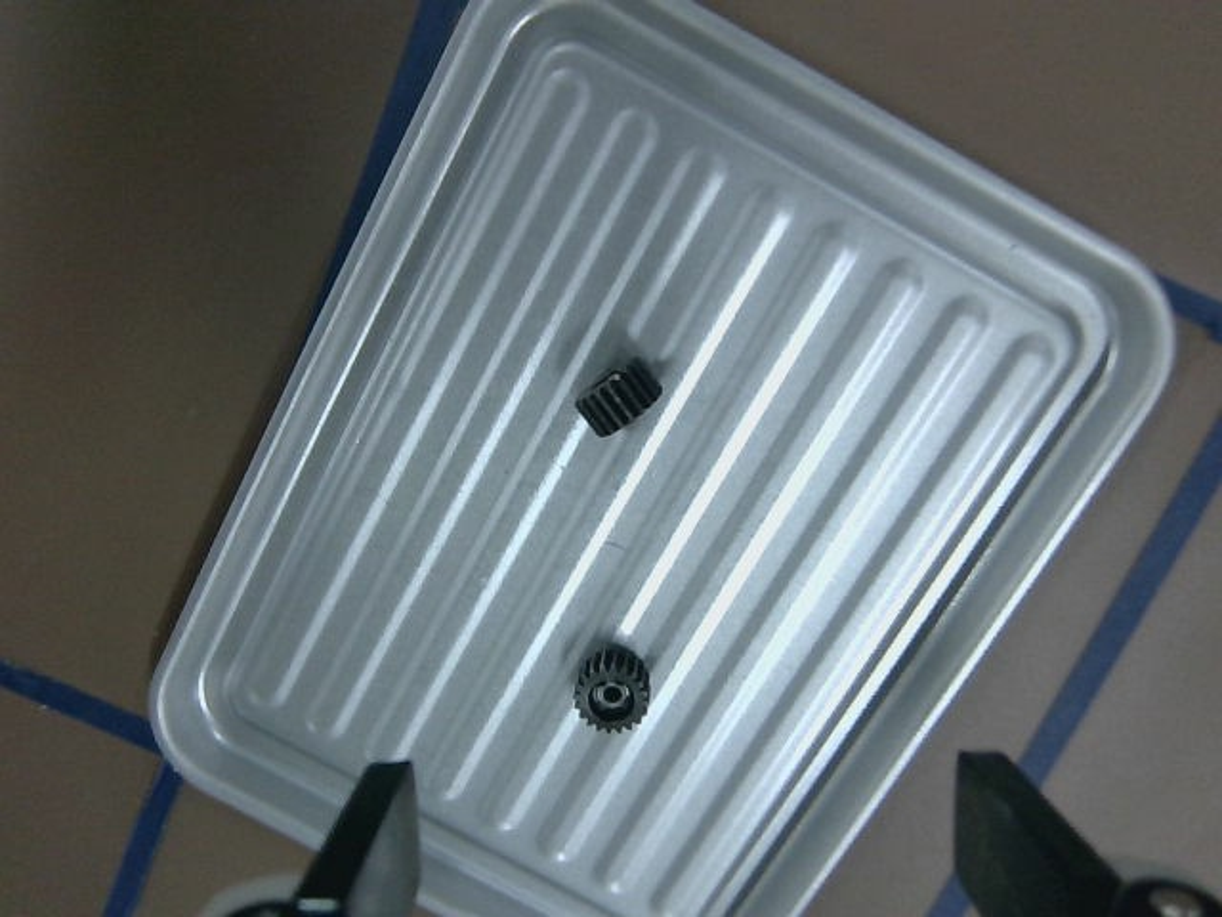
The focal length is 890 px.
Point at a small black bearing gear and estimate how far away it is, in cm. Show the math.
Location: (613, 679)
Opposite edges: (611, 644), (611, 730)
Apparent span = 730 - 644 = 86 px
True span ~ 2.4 cm
Depth = focal length * true span / apparent span = 890 * 2.4 / 86 = 24.8 cm
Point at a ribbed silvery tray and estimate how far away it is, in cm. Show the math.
Location: (909, 363)
Opposite edges: (315, 330), (970, 664)
Apparent span = sqrt((970 - 315)**2 + (664 - 330)**2) = 735 px
True span ~ 19.9 cm
Depth = focal length * true span / apparent span = 890 * 19.9 / 735 = 24.1 cm
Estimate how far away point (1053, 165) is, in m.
0.22
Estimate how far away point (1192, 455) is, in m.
0.23
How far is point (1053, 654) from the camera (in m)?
0.25
